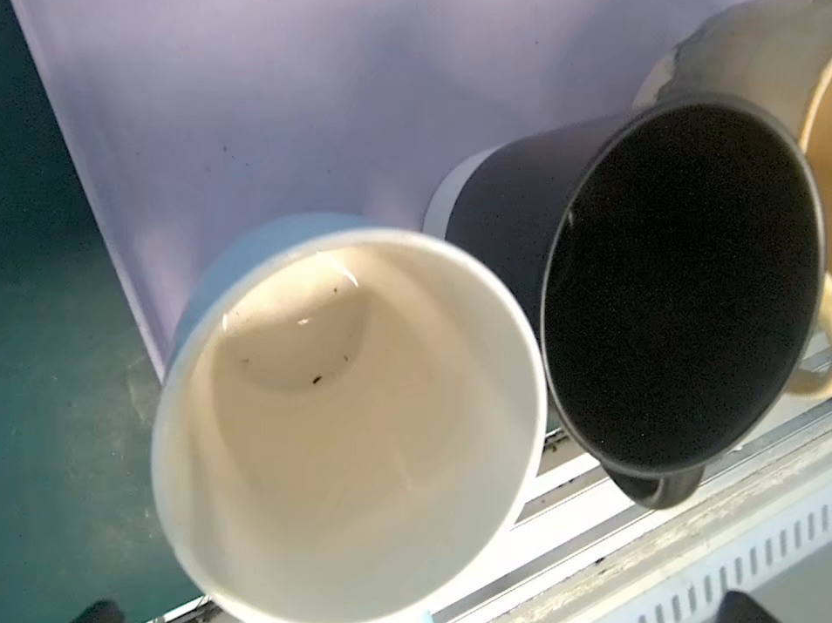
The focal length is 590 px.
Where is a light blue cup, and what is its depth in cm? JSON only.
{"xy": [308, 365], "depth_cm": 21.2}
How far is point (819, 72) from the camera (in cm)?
16.7
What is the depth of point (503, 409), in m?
0.138
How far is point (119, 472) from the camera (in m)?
0.206
